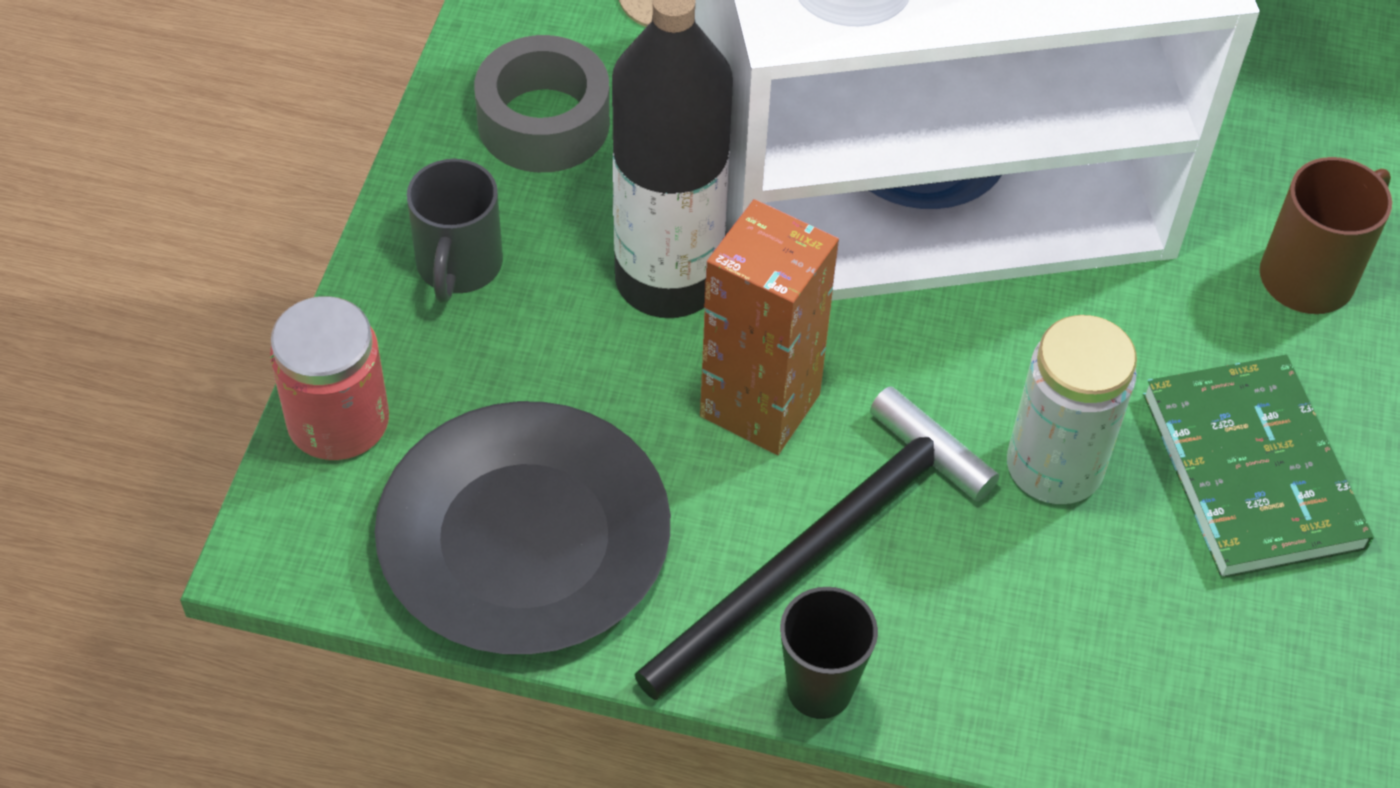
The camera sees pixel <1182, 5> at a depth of 5.0 feet.
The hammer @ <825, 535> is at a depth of 5.2 feet.
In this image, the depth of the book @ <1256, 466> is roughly 5.3 feet.
